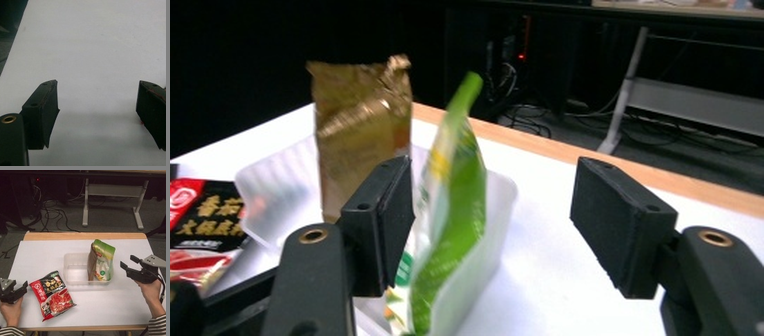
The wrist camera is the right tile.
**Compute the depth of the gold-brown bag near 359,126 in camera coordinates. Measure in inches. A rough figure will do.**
8

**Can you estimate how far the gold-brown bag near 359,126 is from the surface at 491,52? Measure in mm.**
1683

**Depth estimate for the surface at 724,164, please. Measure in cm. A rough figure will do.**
150

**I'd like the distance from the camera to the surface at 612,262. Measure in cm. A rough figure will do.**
8

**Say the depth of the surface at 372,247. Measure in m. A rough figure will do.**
0.07

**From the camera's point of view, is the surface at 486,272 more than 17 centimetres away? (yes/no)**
Yes.

